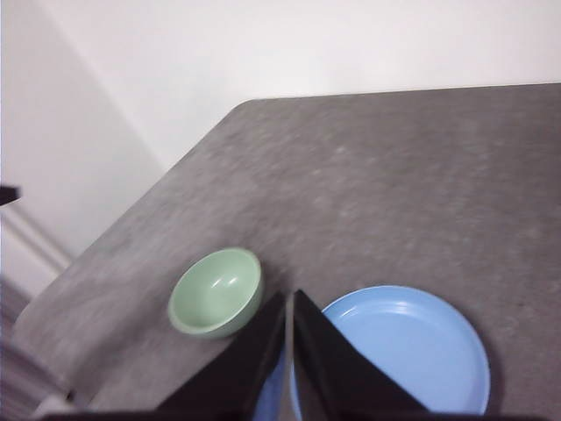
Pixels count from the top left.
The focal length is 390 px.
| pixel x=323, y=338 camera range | 91 mm |
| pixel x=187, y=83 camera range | 1148 mm |
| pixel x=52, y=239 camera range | 1240 mm |
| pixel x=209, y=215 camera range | 761 mm |
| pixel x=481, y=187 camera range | 562 mm |
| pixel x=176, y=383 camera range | 513 mm |
